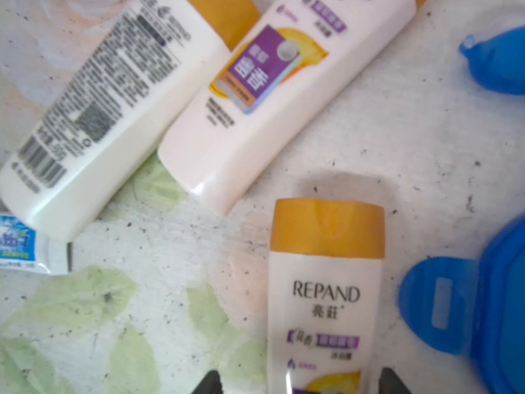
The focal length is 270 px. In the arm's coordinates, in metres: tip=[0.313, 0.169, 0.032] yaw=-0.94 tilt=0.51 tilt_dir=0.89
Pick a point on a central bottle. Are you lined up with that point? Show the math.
Central bottle: pixel (327, 300)
Going straight down, the gripper lands at: (300, 381)
Offset right in the picture ≈ 0.009 m
Offset up in the picture ≈ 0.026 m
Picture right, in the arm's axes = (cos(yaw), sin(yaw)) = (cos(-0.94), sin(-0.94)) = (0.590, -0.808)
Picture up, in the arm's axes = (-sin(yaw), cos(yaw)) = (0.808, 0.590)
Move = offset right × picture right + offset up × picture up = 0.009 × (0.590, -0.808) + 0.026 × (0.808, 0.590) = (0.026, 0.008) m
Goal = tip + move = (0.313, 0.169) + (0.026, 0.008) = (0.339, 0.177) m
Distance to move = √(0.026² + 0.008²) = 0.027 m
Lined up (within 0.02 m)? 0.027 ≥ 0.02, so no
